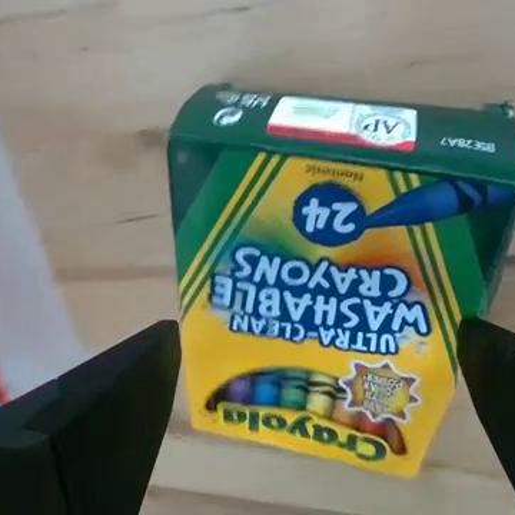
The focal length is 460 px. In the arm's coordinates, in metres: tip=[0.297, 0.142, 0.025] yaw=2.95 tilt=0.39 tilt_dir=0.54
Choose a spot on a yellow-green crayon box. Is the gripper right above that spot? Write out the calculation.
Yellow-green crayon box: at (334, 272)
Spot straight below the gripper: (327, 336)
Error right in the image: about 0.001 m
Error up in the image: about 0.017 m
Image right, in the arm's axes = (cos(yaw), sin(yaw)) = (cos(2.95), sin(2.95)) = (-0.982, 0.190)
Image up, in the arm's axes = (-sin(yaw), cos(yaw)) = (-0.190, -0.982)
Move = error right * image right + error up * image up = 0.001 * (-0.982, 0.190) + 0.017 * (-0.190, -0.982) = (-0.004, -0.017) m
Goal = tip + move = (0.297, 0.142) + (-0.004, -0.017) = (0.293, 0.125) m
Distance to move = sqrt((-0.004)^2 + (-0.017)^2) = 0.017 m
Lined up (within 0.02 m)? 0.017 < 0.02, so yes
